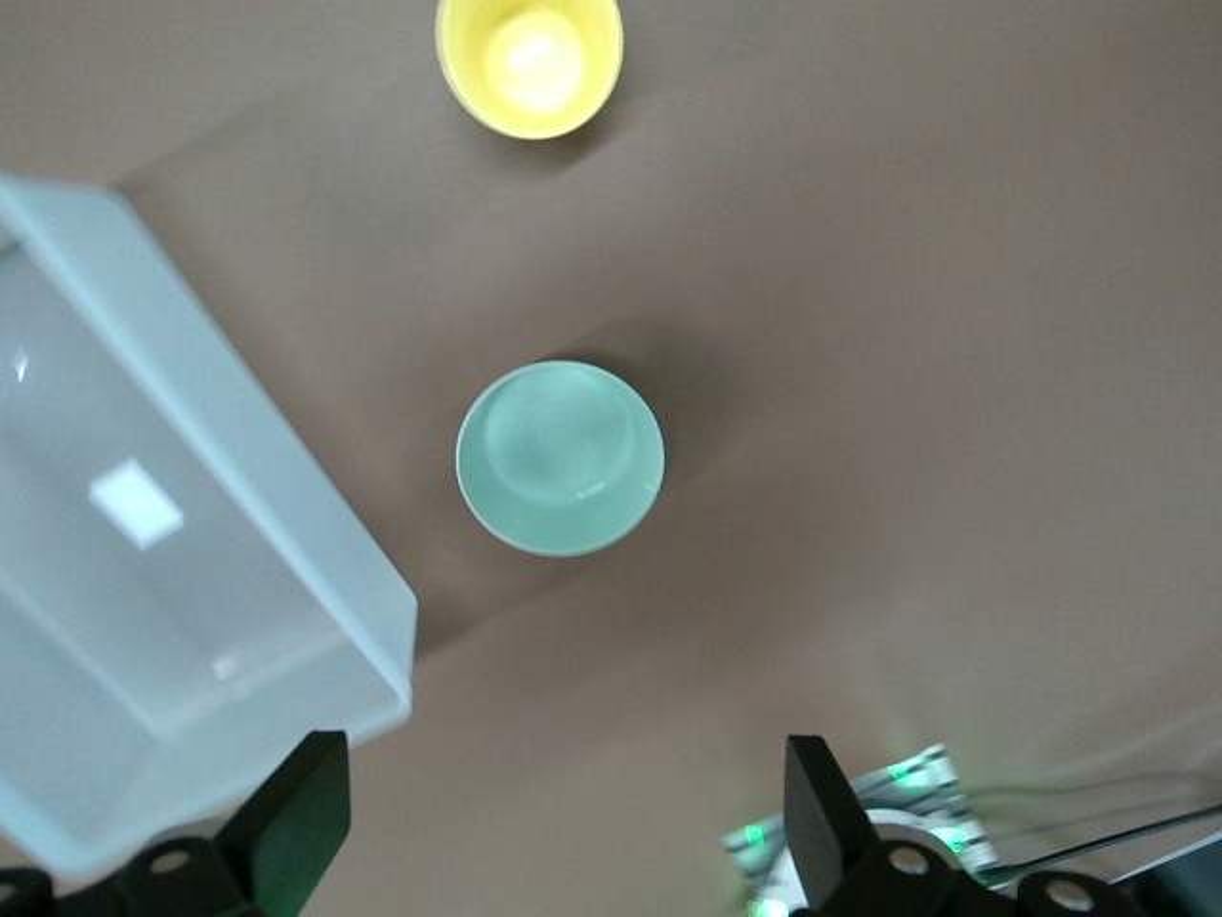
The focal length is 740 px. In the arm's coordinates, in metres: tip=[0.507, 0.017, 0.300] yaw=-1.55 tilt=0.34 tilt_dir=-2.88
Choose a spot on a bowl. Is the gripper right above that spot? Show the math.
Bowl: pixel (562, 457)
Going straight down, the gripper lands at: (554, 366)
Gap right in the image ≈ 0.002 m
Gap up in the image ≈ -0.058 m
Image right, in the arm's axes = (cos(yaw), sin(yaw)) = (cos(-1.55), sin(-1.55)) = (0.021, -1.000)
Image up, in the arm's axes = (-sin(yaw), cos(yaw)) = (1.000, 0.021)
Move = gap right * image right + gap up * image up = 0.002 * (0.021, -1.000) + (-0.058) * (1.000, 0.021) = (-0.058, -0.003) m
Target = tip + move = (0.507, 0.017) + (-0.058, -0.003) = (0.449, 0.014) m
Distance to move = sqrt((-0.058)^2 + (-0.003)^2) = 0.058 m
Lined up (within 0.02 m)? 0.058 >= 0.02, so no
